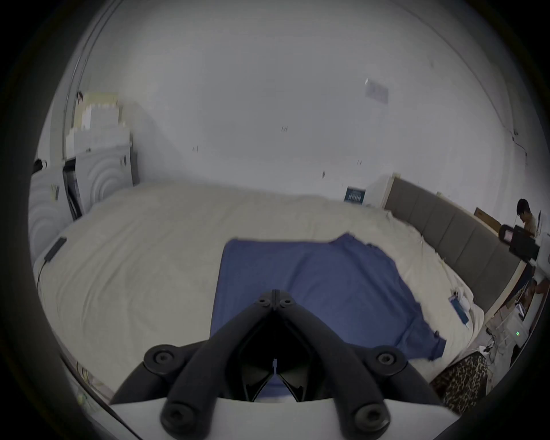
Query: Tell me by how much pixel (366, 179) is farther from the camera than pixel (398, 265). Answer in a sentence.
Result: With pixel (398, 265) set to zero depth, pixel (366, 179) sits at 25.3 inches.
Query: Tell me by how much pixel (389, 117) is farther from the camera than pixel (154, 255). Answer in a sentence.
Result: With pixel (154, 255) set to zero depth, pixel (389, 117) sits at 20.1 inches.
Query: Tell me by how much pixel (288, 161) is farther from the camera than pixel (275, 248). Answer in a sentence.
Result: With pixel (275, 248) set to zero depth, pixel (288, 161) sits at 22.4 inches.
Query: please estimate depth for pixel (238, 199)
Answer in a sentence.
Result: The z-distance from the camera to pixel (238, 199) is 35.6 inches.
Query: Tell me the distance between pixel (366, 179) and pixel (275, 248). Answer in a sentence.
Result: The estimated distance from pixel (275, 248) to pixel (366, 179) is 41.7 inches.
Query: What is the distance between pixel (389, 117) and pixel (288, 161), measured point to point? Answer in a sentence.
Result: The estimated distance from pixel (288, 161) to pixel (389, 117) is 37.0 inches.
